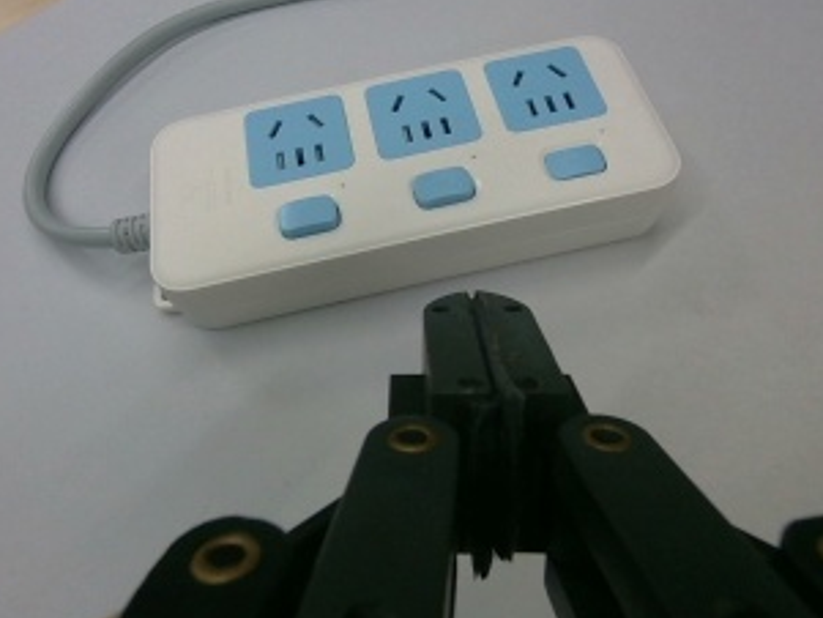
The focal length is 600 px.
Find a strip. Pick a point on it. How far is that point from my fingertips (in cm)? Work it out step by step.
Where the fingertips would meet: pixel (474, 340), depth: about 11.4 cm
Strip: pixel (414, 170), depth: about 18.8 cm
Forward = object depth - fingertip depth = 18.8 - 11.4 = 7.4 cm
Right of the fingertips: about -1.3 cm
Down from the fingertips: about -4.9 cm
Total distance = sqrt(forward^2 + right^2 + down^2) = sqrt(7.4^2 + (-1.3)^2 + (-4.9)^2) = 9.0 cm
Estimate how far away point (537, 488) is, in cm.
8.0
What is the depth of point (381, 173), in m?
0.19
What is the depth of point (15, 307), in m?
0.21
